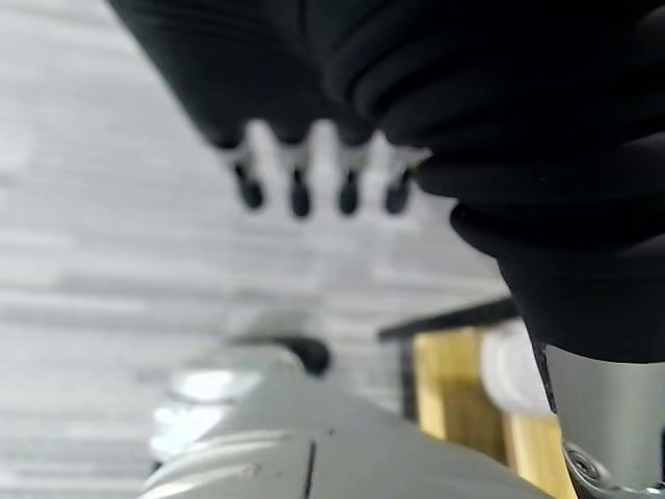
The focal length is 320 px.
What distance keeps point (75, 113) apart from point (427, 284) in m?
0.699

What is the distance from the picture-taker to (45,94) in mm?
556

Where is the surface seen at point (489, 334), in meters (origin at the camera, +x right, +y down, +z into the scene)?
(0.146, 0.064, 0.318)

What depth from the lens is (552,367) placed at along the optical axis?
9.6 cm

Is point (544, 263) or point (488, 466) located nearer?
point (544, 263)

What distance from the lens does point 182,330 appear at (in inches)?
20.36

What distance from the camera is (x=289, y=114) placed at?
0.316 ft

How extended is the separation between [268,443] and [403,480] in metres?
0.057

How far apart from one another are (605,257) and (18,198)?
2.365ft

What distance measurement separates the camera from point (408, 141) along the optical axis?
0.073 m

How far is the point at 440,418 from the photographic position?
0.475 m

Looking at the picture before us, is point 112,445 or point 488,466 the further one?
point 112,445

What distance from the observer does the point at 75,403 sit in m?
0.458

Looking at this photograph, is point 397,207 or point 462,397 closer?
point 397,207

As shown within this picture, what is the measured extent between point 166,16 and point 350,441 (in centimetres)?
14.2

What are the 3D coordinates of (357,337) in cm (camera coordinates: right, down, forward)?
(3.2, 12.2, 57.5)

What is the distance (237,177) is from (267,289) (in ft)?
1.432

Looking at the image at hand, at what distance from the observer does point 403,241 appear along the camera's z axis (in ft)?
2.138

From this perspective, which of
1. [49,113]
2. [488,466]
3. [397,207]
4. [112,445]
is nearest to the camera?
[488,466]

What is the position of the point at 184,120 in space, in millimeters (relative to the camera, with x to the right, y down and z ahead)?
(-287, -274, 605)

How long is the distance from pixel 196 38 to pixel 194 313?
515 millimetres

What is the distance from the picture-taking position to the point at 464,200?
0.077 m

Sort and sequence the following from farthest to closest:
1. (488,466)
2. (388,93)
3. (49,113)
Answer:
(49,113)
(488,466)
(388,93)
